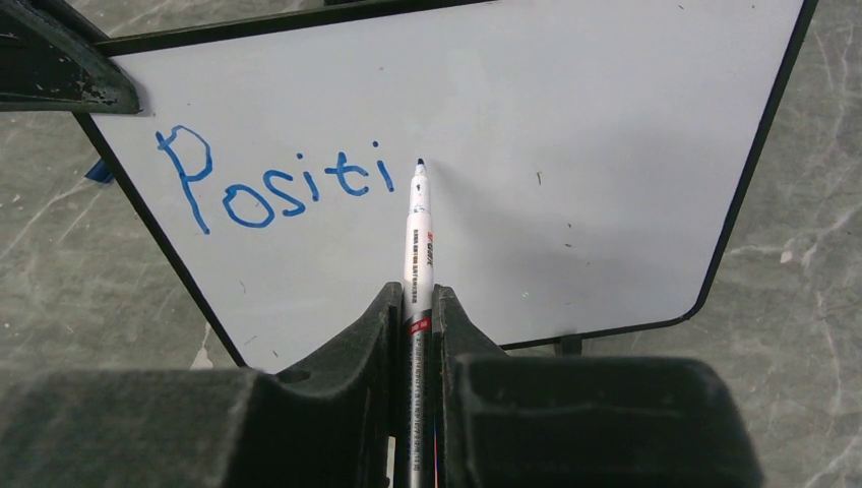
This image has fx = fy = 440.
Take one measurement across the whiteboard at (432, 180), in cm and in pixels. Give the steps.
Actual size ~ 28.9 cm
Edge pixels: (153, 215), (753, 140)
Apparent size = sqrt((753 - 153)**2 + (215 - 140)**2) = 605 px
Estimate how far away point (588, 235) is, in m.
0.23
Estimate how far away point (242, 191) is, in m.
0.20
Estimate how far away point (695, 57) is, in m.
0.18
